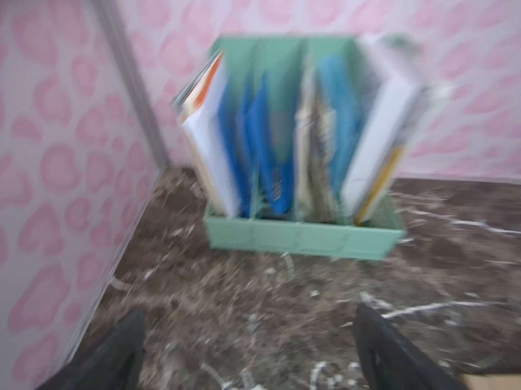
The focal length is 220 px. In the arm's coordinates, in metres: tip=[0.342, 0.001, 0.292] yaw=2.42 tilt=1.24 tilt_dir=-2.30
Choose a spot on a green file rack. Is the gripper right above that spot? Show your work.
Green file rack: at (303, 236)
Spot straight below the gripper: (245, 387)
Offset right in the image: about 0.098 m
Offset up in the image: about 0.184 m
Image right, in the arm's axes = (cos(yaw), sin(yaw)) = (cos(2.42), sin(2.42)) = (-0.751, 0.661)
Image up, in the arm's axes = (-sin(yaw), cos(yaw)) = (-0.661, -0.751)
Move = offset right * image right + offset up * image up = 0.098 * (-0.751, 0.661) + 0.184 * (-0.661, -0.751) = (-0.195, -0.073) m
Goal = tip + move = (0.342, 0.001) + (-0.195, -0.073) = (0.147, -0.072) m
Distance to move = sqrt((-0.195)^2 + (-0.073)^2) = 0.208 m
Lined up (within 0.02 m)? 0.208 >= 0.02, so no
